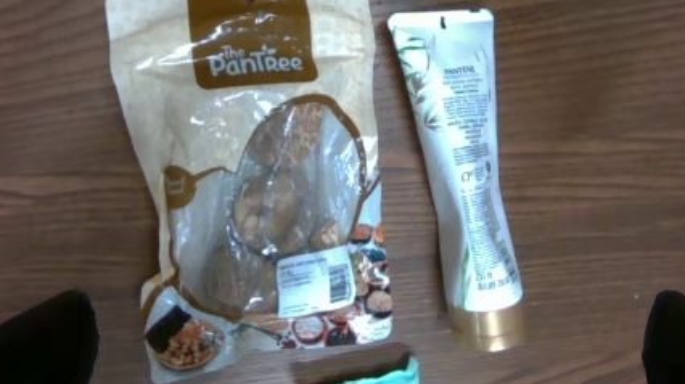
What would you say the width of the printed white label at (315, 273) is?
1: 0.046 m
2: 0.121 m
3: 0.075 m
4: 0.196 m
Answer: 1
